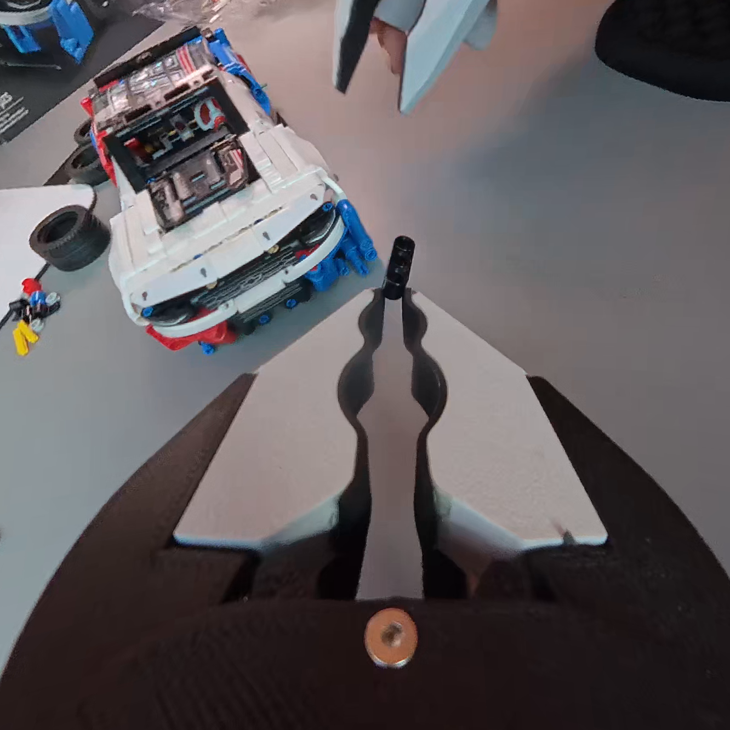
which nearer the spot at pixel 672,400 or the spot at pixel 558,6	The spot at pixel 672,400
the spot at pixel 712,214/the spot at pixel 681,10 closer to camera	The spot at pixel 712,214
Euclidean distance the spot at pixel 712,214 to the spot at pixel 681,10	14 cm
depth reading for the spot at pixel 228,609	6 cm
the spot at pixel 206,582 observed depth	6 cm
